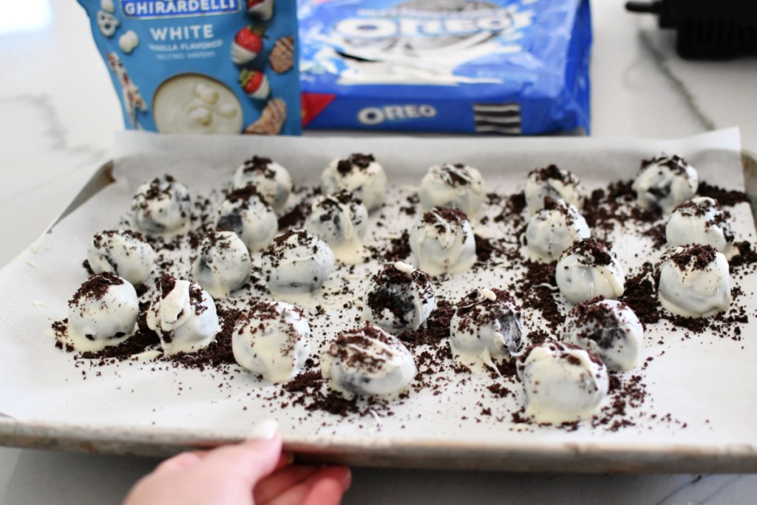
Question: please estimate depth for the white chocolate coated truffle at (367, 363)
Reply in plain English.
Answer: Roughly 53.7 cm from the viewpoint.

Question: Give me the width of the white chocolate coated truffle at (367, 363), please. Reply in plain English.
Answer: 4.3 cm or so.

